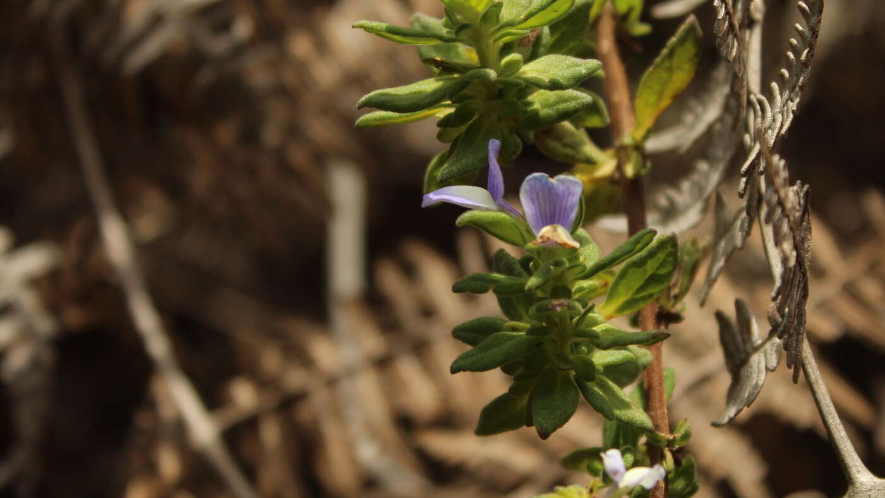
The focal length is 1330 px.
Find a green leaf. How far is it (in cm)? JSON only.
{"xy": [668, 76], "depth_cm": 11.0}
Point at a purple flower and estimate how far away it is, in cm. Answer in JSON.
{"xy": [533, 196], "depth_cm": 9.7}
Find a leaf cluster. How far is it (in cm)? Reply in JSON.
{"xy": [495, 57], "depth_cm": 10.2}
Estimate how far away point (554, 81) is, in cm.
9.9
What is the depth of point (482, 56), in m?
0.102
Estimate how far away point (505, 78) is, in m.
0.101
